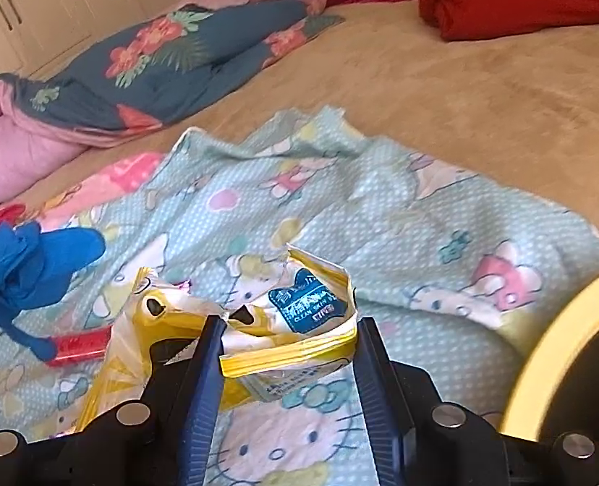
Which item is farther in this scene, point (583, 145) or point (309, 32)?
point (309, 32)

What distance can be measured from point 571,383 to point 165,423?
21.4 centimetres

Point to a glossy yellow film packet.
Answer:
(287, 325)

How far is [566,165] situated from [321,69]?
0.56 metres

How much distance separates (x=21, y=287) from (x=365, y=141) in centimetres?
41.4

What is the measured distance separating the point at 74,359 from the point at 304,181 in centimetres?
29.5

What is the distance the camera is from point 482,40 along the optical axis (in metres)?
0.63

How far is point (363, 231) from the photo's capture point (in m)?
0.37

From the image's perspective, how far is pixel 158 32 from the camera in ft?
3.08

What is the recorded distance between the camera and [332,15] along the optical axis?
1.06 m

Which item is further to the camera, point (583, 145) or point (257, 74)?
point (257, 74)

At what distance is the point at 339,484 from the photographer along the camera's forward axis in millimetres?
220

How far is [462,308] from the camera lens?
247 millimetres

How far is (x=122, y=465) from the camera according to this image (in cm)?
6.6

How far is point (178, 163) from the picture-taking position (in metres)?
0.61

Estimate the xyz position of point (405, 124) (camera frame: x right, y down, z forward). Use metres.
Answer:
(0.129, -0.143, 0.515)

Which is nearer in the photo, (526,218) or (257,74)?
(526,218)

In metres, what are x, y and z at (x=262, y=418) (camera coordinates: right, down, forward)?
(-0.024, 0.114, 0.272)
